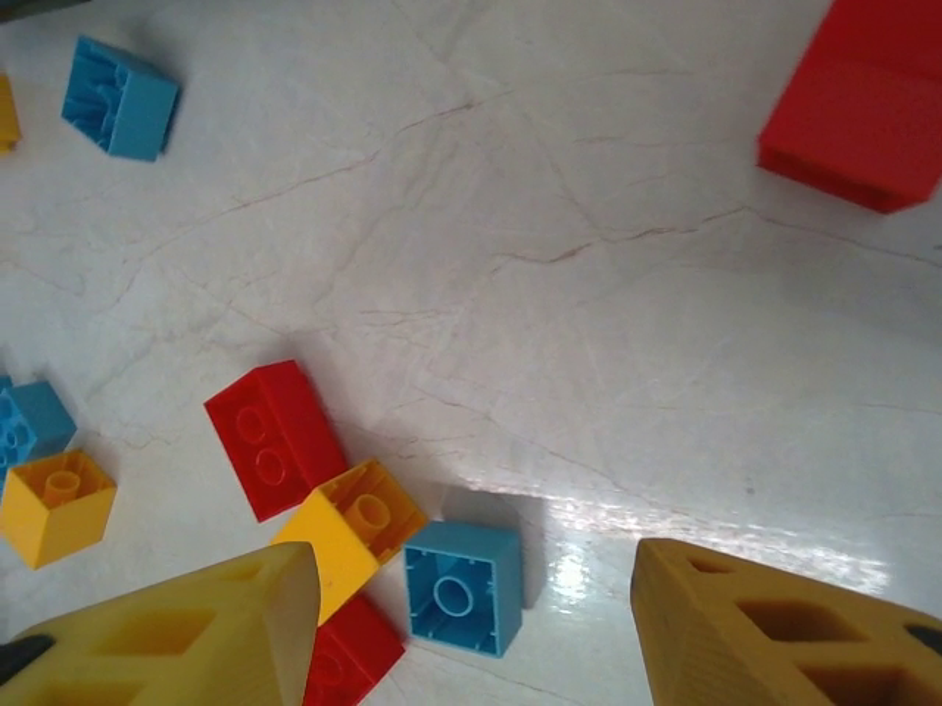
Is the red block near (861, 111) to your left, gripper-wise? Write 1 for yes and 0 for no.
0

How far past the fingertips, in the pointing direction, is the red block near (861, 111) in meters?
0.047 m

